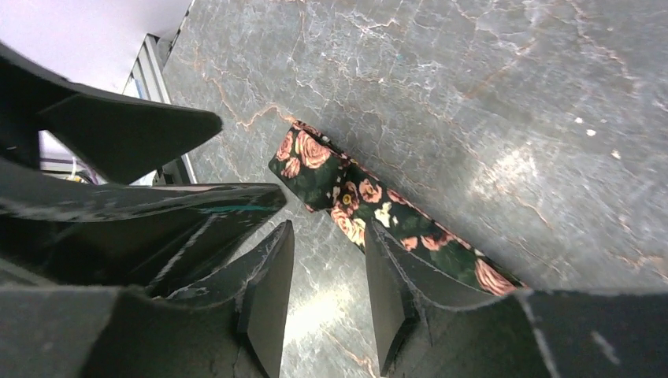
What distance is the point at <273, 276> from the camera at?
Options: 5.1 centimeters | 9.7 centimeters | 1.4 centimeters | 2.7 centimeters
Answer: 9.7 centimeters
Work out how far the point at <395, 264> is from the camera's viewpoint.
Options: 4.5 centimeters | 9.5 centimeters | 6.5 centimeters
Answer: 9.5 centimeters
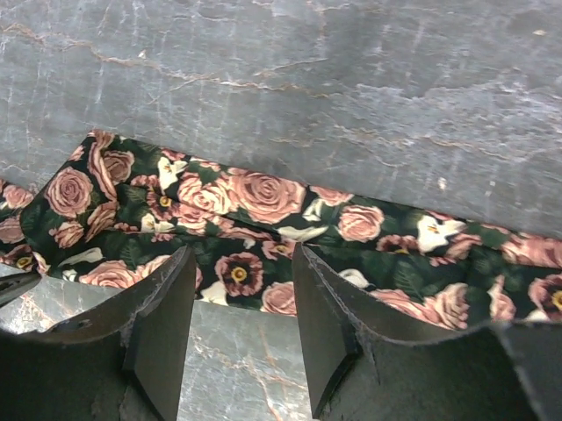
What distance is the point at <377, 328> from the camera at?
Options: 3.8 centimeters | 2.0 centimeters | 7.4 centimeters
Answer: 7.4 centimeters
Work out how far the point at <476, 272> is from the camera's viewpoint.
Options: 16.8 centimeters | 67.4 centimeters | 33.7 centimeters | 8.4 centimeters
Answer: 16.8 centimeters
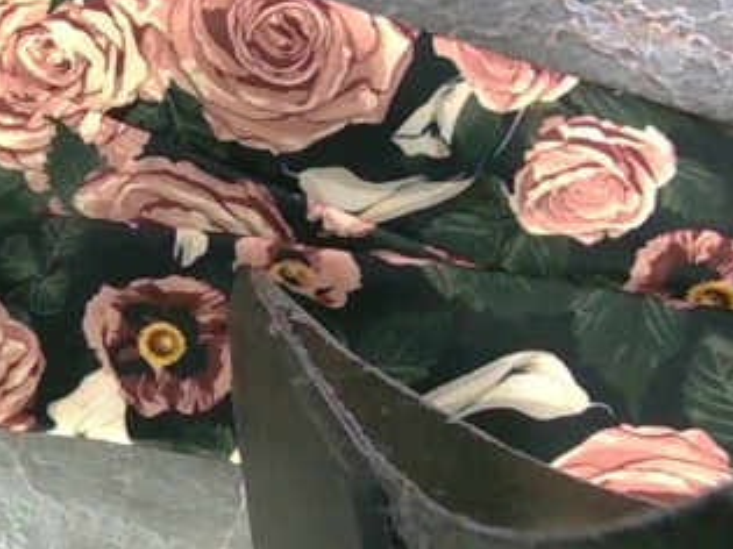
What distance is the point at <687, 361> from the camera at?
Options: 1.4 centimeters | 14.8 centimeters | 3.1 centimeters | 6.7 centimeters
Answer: 14.8 centimeters
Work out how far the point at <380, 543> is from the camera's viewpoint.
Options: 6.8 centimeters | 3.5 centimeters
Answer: 6.8 centimeters
